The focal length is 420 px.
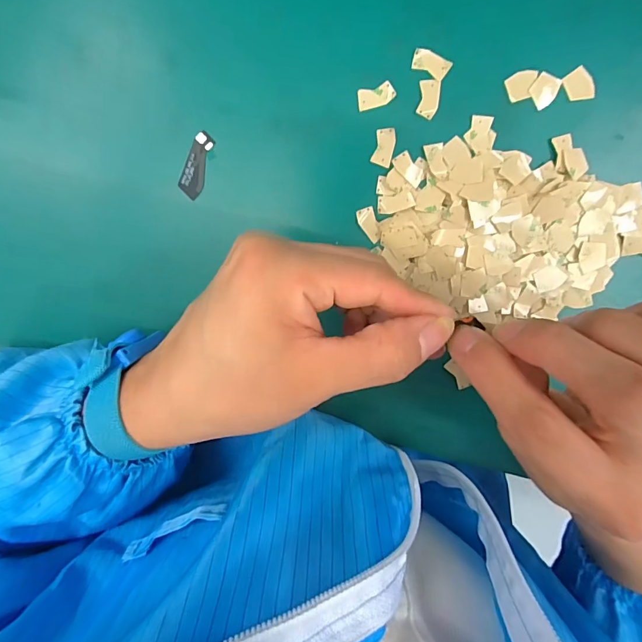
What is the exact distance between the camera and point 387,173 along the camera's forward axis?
23.8cm

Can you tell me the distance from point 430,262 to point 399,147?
0.067 m

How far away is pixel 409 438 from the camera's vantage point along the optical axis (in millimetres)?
272

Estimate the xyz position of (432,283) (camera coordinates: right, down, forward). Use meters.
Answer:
(0.064, -0.023, 0.249)

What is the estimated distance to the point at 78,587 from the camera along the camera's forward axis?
0.604 ft

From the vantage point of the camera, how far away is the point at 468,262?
245 millimetres

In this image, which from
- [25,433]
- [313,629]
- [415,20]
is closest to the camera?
[313,629]

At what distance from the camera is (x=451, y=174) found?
0.238m

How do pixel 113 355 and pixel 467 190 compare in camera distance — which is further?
pixel 467 190

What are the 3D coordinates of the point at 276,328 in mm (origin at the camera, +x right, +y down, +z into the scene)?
(-15, 2, 141)

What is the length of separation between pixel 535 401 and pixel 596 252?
0.149 m

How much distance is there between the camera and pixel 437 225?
243mm

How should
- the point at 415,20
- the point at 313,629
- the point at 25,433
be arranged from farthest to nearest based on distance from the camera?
the point at 415,20, the point at 25,433, the point at 313,629

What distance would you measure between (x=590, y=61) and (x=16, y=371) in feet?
1.088

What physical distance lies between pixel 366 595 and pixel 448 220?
0.184m

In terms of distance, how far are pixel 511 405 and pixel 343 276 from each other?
71 mm

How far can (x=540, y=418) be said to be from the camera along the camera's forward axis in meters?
0.145

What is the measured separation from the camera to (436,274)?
24.6 cm

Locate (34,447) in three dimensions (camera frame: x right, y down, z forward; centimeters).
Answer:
(-11.4, 5.0, 16.8)

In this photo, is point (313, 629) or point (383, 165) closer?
point (313, 629)

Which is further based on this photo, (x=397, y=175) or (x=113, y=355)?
(x=397, y=175)

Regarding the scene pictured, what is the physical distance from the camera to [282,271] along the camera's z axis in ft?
0.447

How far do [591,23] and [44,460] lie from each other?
1.112ft
